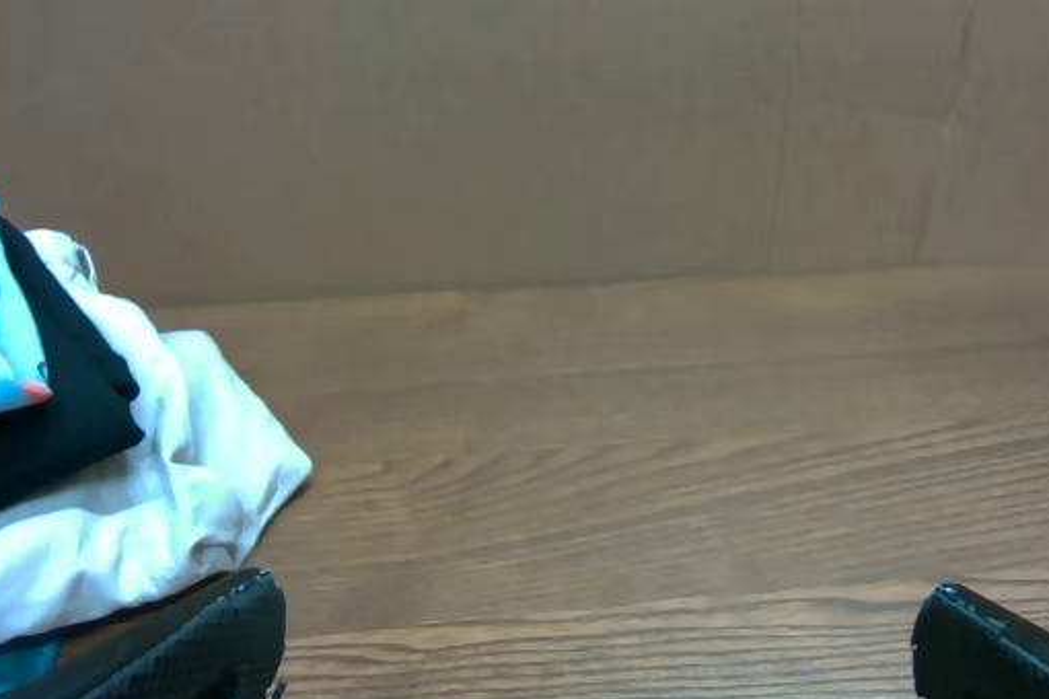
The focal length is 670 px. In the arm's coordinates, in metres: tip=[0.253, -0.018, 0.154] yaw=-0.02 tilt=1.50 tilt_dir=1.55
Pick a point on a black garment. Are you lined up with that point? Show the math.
Black garment: at (19, 449)
Spot straight below the gripper: below the image
Error right in the image ≈ -0.226 m
Error up in the image ≈ 0.140 m
Image right, in the arm's axes = (cos(yaw), sin(yaw)) = (cos(-0.02), sin(-0.02)) = (1.000, -0.020)
Image up, in the arm's axes = (-sin(yaw), cos(yaw)) = (0.020, 1.000)
Move = error right × image right + error up × image up = -0.226 × (1.000, -0.020) + 0.140 × (0.020, 1.000) = (-0.223, 0.145) m
Goal = tip + move = (0.253, -0.018) + (-0.223, 0.145) = (0.030, 0.127) m
Length of the move = √((-0.223)² + 0.145²) = 0.266 m
Lined up (within 0.02 m)? 0.266 ≥ 0.02, so no
